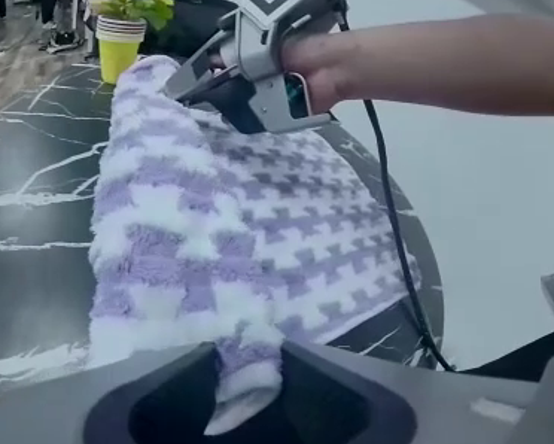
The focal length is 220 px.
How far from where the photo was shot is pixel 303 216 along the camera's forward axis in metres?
0.265

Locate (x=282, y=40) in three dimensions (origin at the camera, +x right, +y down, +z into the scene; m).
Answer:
(0.008, -0.144, 0.154)

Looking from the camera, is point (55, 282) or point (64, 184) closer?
point (55, 282)

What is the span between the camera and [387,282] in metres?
0.275

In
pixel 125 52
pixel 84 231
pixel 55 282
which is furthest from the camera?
pixel 125 52

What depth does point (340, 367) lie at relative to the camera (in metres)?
0.069

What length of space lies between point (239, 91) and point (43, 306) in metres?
0.250

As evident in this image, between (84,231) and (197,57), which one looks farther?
(197,57)

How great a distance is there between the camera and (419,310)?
28.7cm

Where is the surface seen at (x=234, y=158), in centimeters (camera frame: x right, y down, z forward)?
(-5.2, -8.0, 27.3)

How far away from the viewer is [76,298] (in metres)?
0.111

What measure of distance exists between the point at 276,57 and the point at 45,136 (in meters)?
0.259

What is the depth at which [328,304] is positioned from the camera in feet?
0.674

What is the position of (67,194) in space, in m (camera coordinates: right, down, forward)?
(-0.182, -0.027, 0.148)

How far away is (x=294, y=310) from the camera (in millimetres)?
183

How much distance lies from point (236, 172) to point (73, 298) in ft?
0.673

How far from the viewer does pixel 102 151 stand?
19.4 cm

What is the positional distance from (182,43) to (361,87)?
3.681 ft

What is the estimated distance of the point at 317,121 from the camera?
0.595 feet

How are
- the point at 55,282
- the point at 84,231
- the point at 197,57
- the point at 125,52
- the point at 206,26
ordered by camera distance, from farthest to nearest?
the point at 206,26
the point at 125,52
the point at 197,57
the point at 84,231
the point at 55,282

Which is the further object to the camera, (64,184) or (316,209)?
(316,209)

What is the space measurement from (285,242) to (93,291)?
0.173m

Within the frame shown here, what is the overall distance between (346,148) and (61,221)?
556 mm
